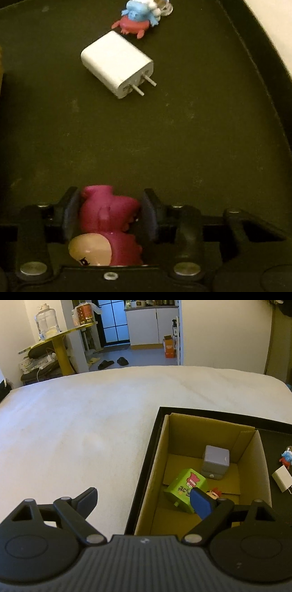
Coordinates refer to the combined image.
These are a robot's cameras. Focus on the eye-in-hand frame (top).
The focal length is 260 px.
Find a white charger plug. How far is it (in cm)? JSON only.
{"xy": [117, 69], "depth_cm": 18.7}
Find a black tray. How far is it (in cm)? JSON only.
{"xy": [285, 77], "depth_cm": 15.5}
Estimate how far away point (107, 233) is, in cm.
11.3
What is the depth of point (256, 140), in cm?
16.4
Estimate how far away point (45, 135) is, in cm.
19.0
